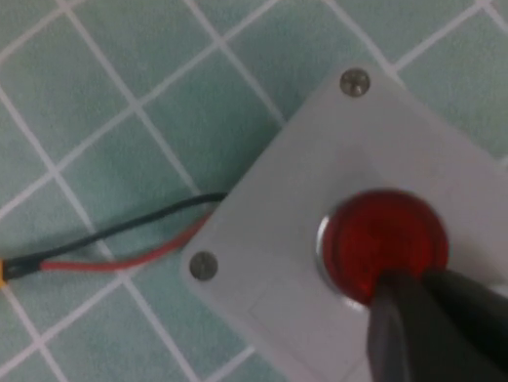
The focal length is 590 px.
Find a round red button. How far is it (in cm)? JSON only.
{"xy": [376, 238], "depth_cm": 13.0}
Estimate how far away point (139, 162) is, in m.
0.23
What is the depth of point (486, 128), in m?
0.21
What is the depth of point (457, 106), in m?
0.21
